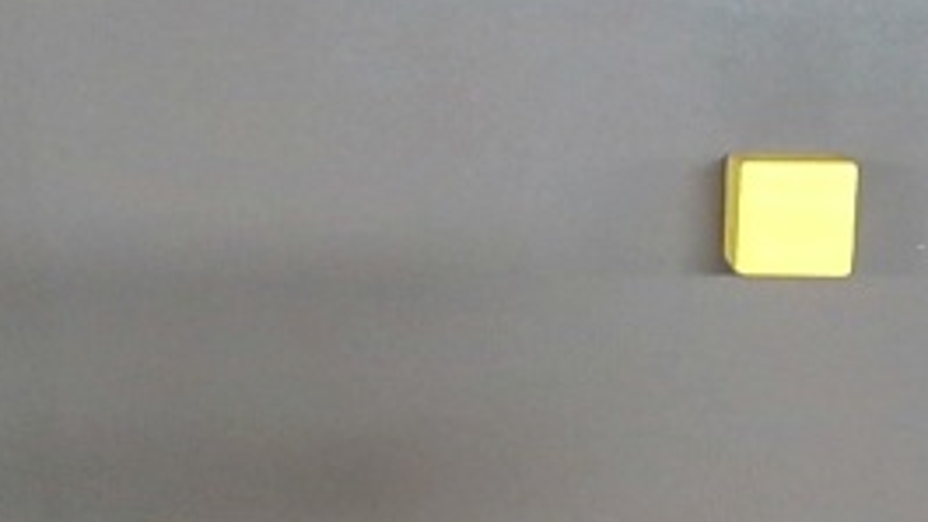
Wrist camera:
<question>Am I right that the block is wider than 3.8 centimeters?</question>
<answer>yes</answer>
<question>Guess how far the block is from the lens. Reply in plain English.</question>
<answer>The depth of the block is 58.1 centimeters.</answer>
